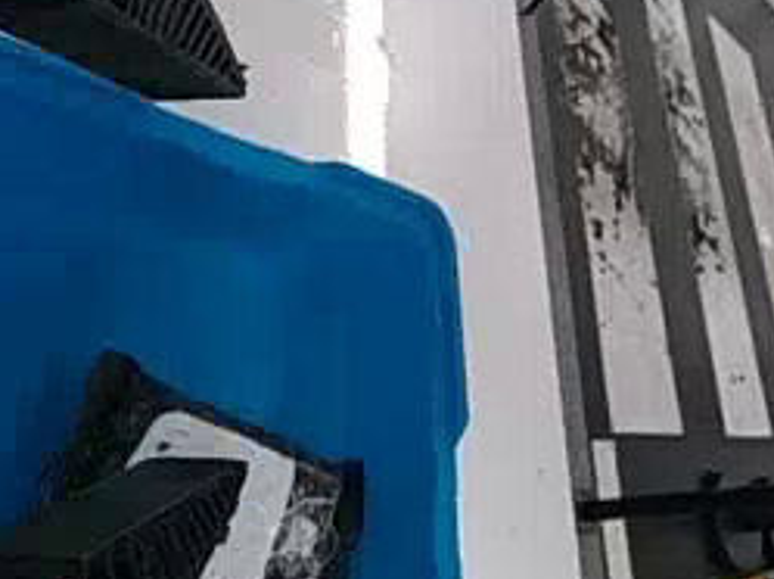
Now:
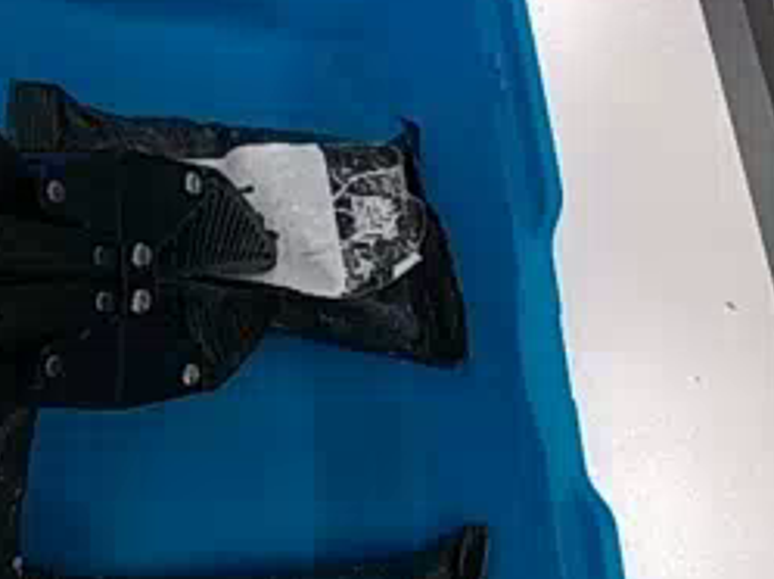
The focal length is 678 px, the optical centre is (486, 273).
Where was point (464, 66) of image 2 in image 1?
[412, 321]
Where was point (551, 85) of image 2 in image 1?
hidden
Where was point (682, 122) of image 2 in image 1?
[522, 336]
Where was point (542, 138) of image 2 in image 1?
[459, 383]
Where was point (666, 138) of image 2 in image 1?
[511, 347]
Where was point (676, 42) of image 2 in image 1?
[524, 274]
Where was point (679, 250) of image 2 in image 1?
[510, 432]
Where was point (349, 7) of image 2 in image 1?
[330, 252]
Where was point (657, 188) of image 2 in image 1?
[501, 385]
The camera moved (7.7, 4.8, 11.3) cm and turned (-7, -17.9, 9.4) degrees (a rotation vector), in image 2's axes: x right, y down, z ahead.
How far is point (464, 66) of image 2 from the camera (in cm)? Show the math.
Match in image 1: (412, 321)
Lens distortion: small
Without the rotation = (412, 321) rotated by (7, 17.9, -9.4) degrees = (627, 232)
Shift in y = 232 - 66 = 166 px
Pixels from centre = 232 - 273 = -41 px
Depth = (focal length * move down - pixels from centre * move ahead) / shift = (678 * 4.8 - (-41) * 11.3) / 166 = (3254.4 - (-463.3)) / 166 = 3717.7 / 166 = 22.4 cm
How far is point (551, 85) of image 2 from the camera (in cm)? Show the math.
Match in image 1: hidden, so can't triangulate
Depth by eye: about 31.8 cm
